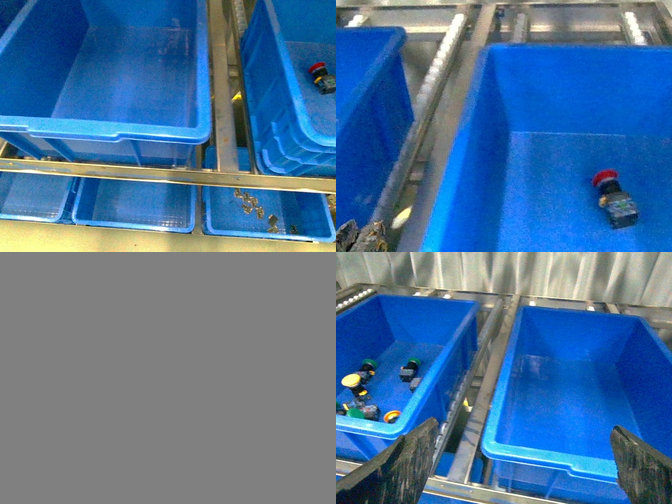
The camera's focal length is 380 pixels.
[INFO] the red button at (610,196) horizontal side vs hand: right
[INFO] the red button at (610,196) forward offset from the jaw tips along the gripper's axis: 34 cm
